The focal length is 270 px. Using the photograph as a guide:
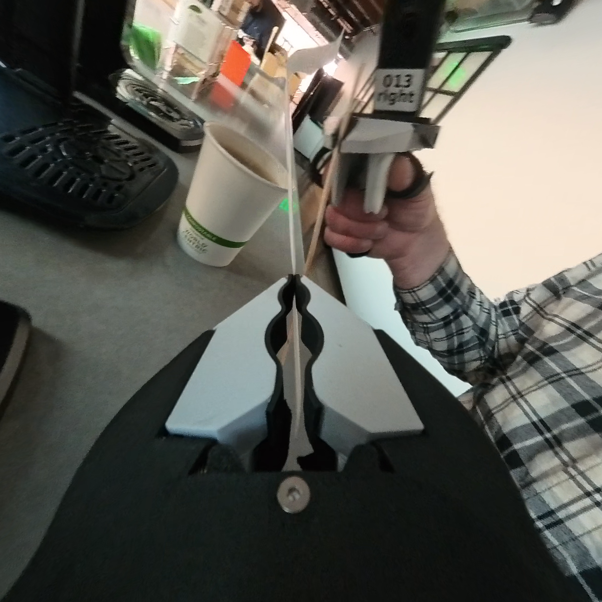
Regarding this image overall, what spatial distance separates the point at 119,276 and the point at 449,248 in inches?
13.36

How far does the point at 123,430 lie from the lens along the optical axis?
6.2cm

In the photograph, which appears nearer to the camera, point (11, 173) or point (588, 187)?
point (11, 173)

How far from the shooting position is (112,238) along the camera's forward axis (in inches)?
9.01

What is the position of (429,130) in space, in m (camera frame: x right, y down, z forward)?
(0.089, -0.117, 0.190)

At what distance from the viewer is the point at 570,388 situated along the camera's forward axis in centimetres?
20.5

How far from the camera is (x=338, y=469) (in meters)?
0.185

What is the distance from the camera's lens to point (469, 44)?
2.872m

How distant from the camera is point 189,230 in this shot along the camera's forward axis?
26.0 centimetres

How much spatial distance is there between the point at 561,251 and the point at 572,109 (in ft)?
3.283

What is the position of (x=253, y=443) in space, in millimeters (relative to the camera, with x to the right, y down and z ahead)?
(-13, 39, 73)

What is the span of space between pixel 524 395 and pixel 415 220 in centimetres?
17.6

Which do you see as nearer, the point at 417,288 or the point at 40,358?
the point at 40,358

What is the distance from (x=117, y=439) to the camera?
0.060 meters

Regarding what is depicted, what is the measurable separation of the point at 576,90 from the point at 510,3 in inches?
52.44

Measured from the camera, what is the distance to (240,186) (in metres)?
0.221

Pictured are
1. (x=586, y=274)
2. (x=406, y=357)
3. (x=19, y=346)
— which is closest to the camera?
(x=406, y=357)

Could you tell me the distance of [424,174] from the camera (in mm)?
207

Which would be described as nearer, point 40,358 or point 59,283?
point 40,358

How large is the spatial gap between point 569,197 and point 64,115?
2145 millimetres

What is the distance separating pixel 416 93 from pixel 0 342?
0.339 meters

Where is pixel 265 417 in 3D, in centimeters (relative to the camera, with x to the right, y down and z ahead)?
(-0.9, 3.0, 6.8)

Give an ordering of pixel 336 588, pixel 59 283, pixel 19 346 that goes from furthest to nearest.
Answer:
1. pixel 59 283
2. pixel 19 346
3. pixel 336 588
